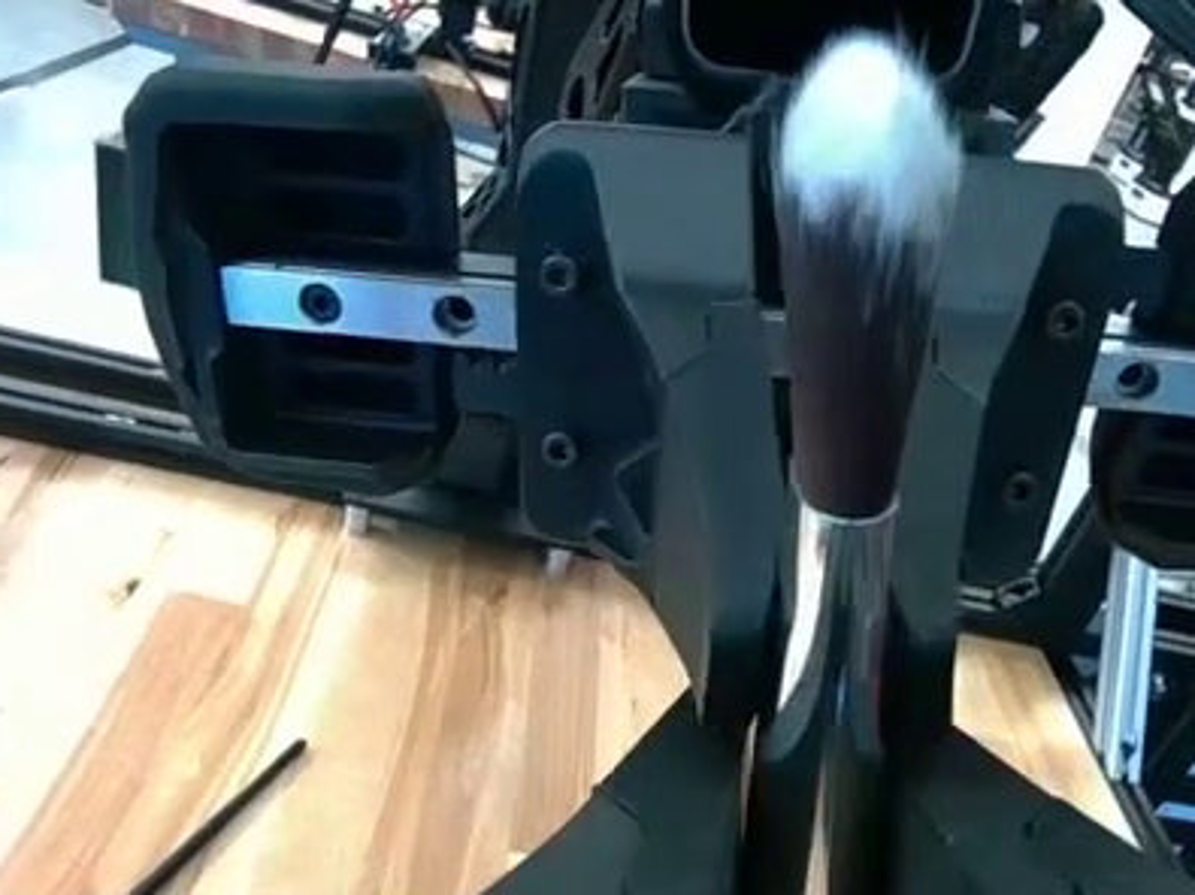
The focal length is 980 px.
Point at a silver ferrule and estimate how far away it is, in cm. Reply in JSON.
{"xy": [815, 811], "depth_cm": 8.3}
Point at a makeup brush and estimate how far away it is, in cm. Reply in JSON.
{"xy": [869, 146], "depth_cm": 6.6}
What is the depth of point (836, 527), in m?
0.078
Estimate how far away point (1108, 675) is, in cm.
55.4
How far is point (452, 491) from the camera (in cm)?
52.6
